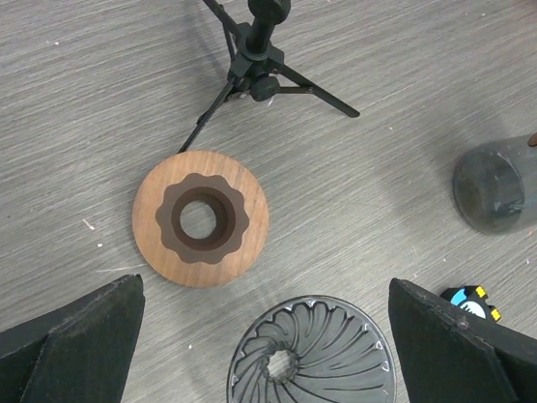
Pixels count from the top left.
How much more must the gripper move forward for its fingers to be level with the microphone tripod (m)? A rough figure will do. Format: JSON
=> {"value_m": 0.19}
